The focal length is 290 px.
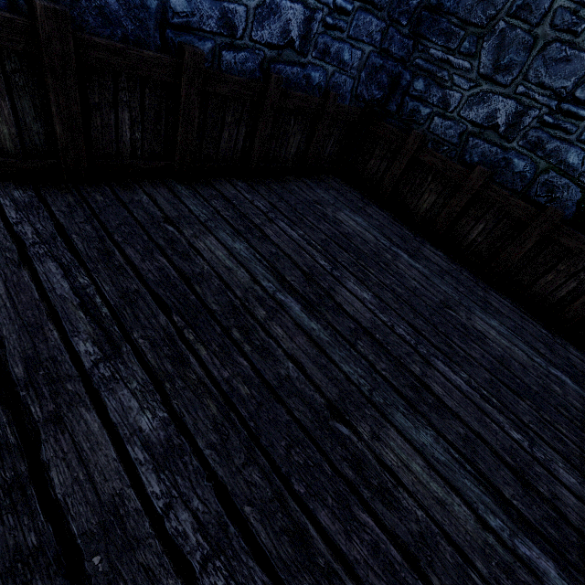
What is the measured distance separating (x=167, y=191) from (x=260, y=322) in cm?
171

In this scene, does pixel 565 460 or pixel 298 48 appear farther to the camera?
pixel 298 48

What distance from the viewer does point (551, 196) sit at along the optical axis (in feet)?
11.7

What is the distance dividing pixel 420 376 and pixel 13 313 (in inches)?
100

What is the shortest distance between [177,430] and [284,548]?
2.20 ft

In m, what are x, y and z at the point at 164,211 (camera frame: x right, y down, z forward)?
(-1.13, -0.71, 2.58)

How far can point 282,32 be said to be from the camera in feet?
9.35

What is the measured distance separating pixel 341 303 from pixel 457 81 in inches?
144

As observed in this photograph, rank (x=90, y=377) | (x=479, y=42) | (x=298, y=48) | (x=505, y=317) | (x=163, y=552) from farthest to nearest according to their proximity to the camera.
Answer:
(x=479, y=42)
(x=505, y=317)
(x=298, y=48)
(x=90, y=377)
(x=163, y=552)

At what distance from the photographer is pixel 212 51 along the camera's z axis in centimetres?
255

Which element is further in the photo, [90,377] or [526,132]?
[526,132]

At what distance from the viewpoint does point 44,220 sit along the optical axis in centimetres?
202

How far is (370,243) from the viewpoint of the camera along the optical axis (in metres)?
3.55

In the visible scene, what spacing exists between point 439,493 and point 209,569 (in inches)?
48.2

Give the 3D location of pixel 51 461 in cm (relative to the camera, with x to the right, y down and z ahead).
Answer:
(-95, 66, 115)

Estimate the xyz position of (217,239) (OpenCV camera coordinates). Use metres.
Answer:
(-0.66, -0.47, 2.57)

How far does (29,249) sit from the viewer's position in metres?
1.81

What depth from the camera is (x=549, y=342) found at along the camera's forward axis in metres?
3.30

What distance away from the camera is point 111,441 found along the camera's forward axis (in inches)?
50.0

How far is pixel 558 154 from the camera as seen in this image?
3.43m

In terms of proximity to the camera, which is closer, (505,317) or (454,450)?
(454,450)

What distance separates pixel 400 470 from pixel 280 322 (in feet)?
3.74

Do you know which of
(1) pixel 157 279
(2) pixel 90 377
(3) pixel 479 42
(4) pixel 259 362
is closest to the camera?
(2) pixel 90 377
